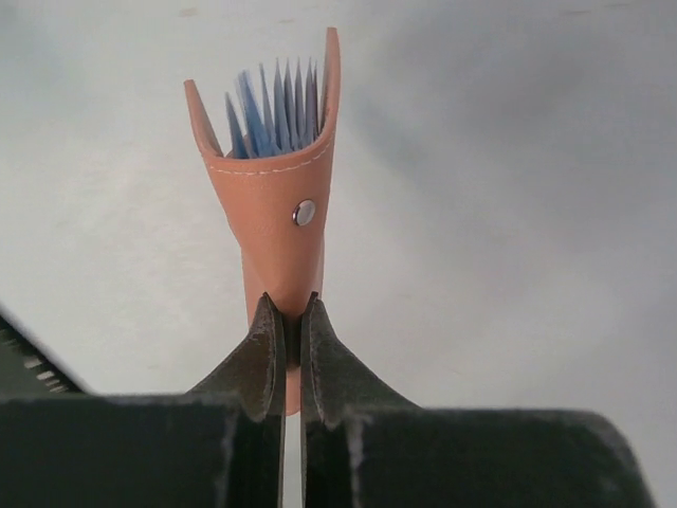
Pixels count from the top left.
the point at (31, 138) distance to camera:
0.28 m
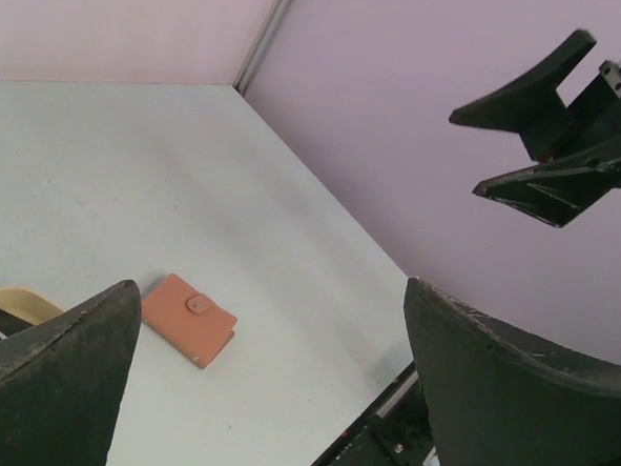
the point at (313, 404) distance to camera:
0.57 m
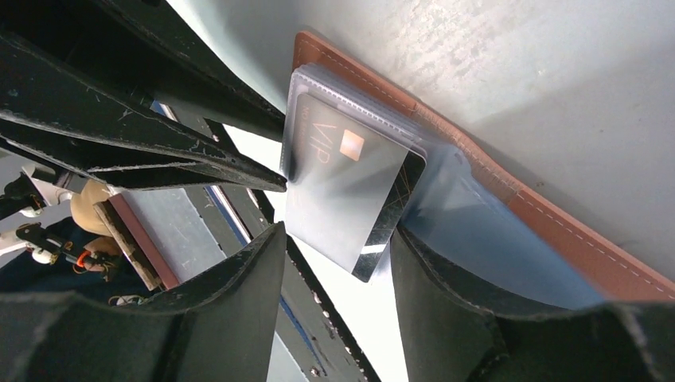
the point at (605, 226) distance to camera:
0.10 m
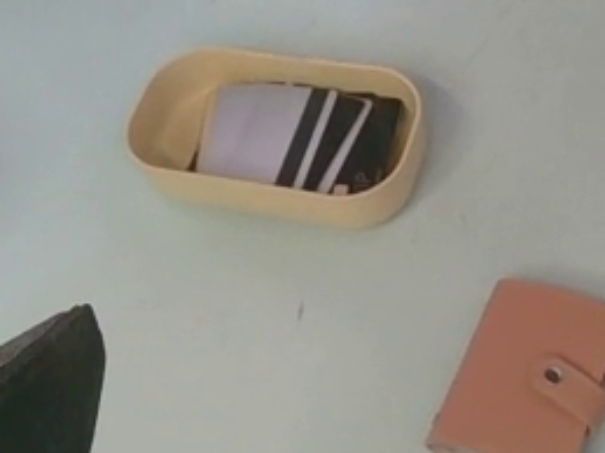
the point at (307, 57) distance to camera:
0.66 m
